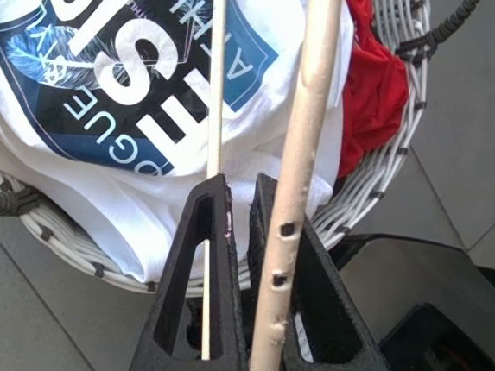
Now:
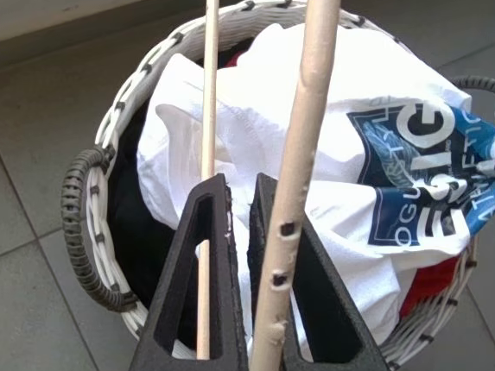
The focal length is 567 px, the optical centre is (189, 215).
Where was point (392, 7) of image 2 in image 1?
out of view
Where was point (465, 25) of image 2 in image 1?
out of view
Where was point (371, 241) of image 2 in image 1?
hidden
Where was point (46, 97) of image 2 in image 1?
out of view
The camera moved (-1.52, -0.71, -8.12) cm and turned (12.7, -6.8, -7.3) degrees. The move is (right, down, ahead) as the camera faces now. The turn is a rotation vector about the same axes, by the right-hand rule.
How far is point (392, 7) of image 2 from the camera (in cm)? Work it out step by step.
Same point in image 1: out of view, so can't triangulate
Depth ≈ 99.3 cm
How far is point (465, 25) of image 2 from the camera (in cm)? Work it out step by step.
Same point in image 1: out of view, so can't triangulate
Depth ≈ 104.4 cm
